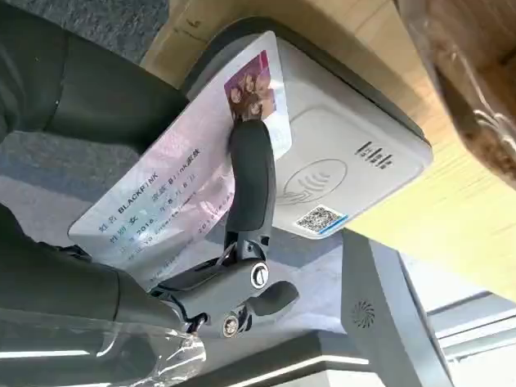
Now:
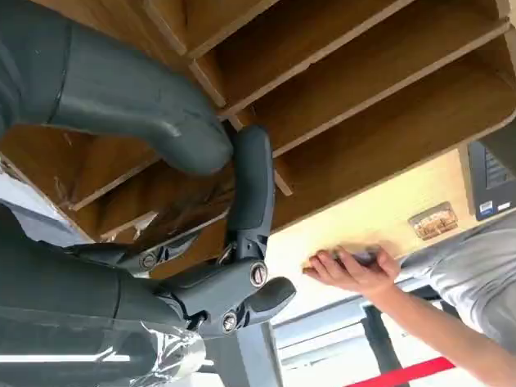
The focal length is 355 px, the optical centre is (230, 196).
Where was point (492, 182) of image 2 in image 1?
out of view
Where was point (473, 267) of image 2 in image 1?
out of view
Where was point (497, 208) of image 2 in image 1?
out of view
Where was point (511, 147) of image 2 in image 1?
out of view
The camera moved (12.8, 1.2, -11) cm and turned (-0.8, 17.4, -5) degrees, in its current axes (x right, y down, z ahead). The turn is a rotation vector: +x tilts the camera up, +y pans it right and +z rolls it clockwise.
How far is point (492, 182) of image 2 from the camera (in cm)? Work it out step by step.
In image 1: out of view, so can't triangulate
Depth ≈ 43.0 cm
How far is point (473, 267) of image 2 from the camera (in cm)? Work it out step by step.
In image 1: out of view, so can't triangulate
Depth ≈ 80.6 cm
